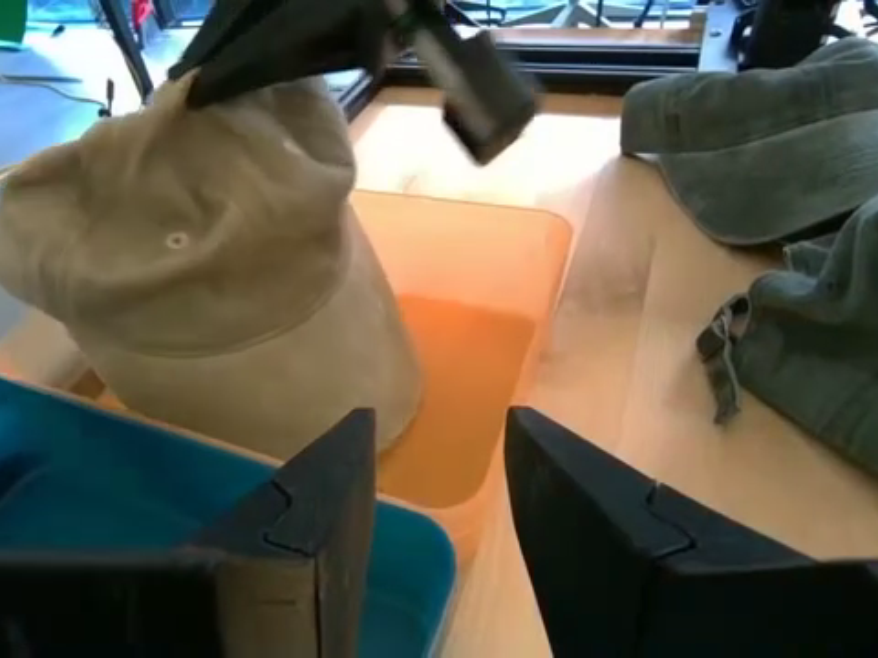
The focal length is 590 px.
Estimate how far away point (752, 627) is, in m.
0.04
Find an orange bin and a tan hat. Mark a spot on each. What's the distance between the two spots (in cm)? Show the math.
Orange bin: pixel (492, 366), depth ≈ 33.2 cm
Tan hat: pixel (192, 291), depth ≈ 22.8 cm
Offset in the image plane ≈ 14.0 cm
Depth offset = 33.2 - 22.8 = 10.4 cm
Distance = √(offset in the image plane² + depth offset²) = √(14.0² + 10.4²) = 17.4 cm
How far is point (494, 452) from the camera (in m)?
0.29
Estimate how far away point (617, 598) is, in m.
0.06
